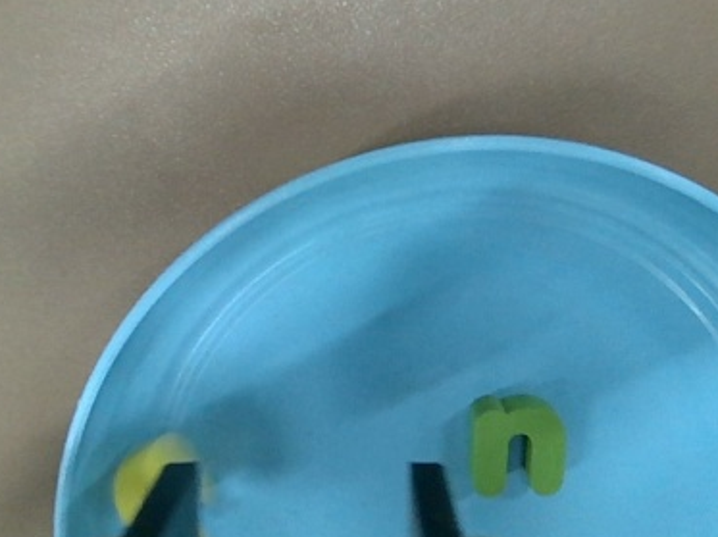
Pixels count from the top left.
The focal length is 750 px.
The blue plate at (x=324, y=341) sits 3.8 cm from the gripper's fingertips.
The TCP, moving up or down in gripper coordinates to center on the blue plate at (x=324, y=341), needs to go 3.1 cm up.
